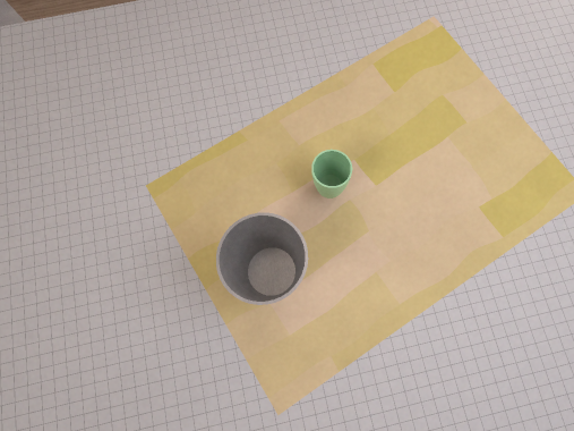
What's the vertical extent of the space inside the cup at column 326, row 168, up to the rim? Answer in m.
0.064
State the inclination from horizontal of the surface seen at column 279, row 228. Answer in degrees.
83
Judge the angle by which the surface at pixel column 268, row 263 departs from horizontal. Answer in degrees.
0
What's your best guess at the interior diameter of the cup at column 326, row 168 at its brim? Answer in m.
0.042
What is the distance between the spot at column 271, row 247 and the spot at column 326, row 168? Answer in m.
0.118
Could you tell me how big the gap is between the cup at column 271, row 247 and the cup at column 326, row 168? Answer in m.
0.065
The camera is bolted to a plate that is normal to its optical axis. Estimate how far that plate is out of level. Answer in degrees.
14
